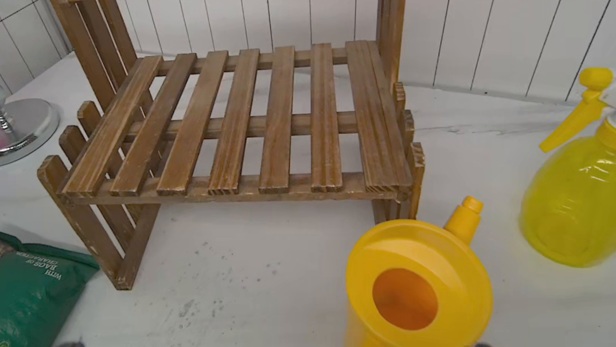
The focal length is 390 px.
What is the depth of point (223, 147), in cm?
33.7
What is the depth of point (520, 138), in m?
0.516
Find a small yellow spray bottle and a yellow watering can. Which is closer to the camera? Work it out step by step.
Small yellow spray bottle: at (585, 199), depth: about 33.9 cm
Yellow watering can: at (417, 278), depth: about 26.8 cm
Depths: 26.8 < 33.9
Closer: yellow watering can
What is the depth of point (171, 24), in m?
0.804
